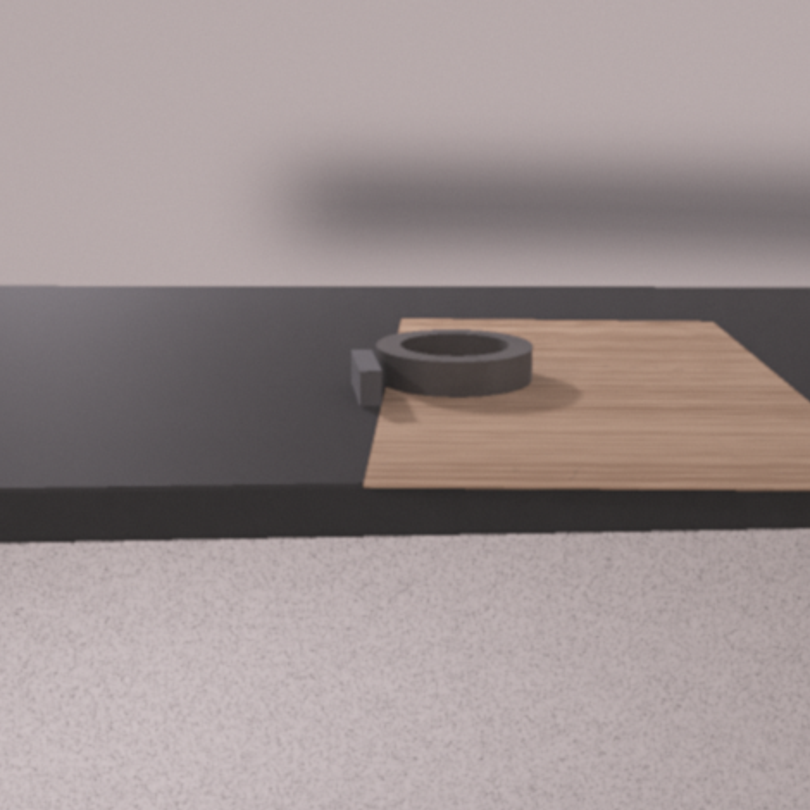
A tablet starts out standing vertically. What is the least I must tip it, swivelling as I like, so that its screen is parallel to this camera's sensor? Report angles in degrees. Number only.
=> 15
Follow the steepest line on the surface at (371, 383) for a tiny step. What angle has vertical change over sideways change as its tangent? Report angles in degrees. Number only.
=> 90
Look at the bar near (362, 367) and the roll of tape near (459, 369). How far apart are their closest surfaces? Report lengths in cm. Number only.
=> 0.4
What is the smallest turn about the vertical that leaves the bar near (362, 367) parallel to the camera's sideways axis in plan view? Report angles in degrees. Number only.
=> 82
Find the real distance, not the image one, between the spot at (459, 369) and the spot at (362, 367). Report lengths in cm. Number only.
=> 6.3
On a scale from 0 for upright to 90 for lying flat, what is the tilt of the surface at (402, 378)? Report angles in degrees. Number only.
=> 0
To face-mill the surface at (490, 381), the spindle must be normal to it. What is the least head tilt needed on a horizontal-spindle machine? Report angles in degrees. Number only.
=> 0
